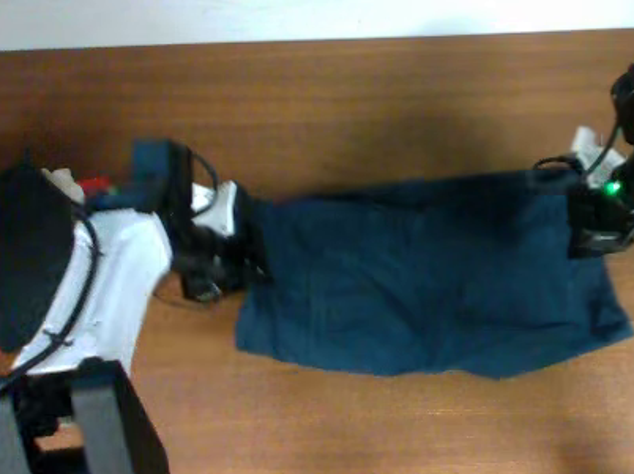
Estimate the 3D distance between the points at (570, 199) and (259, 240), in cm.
33.9
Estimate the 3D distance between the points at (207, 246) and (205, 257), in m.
0.011
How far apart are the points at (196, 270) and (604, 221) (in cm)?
42.4
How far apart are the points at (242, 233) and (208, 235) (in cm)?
5.1
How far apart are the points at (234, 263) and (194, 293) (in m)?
0.064
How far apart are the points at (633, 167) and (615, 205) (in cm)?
4.7
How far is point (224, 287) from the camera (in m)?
0.778
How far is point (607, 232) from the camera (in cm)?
74.7
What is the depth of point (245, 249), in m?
0.779
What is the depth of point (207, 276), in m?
0.747
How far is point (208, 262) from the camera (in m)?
0.735
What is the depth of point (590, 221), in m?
0.746
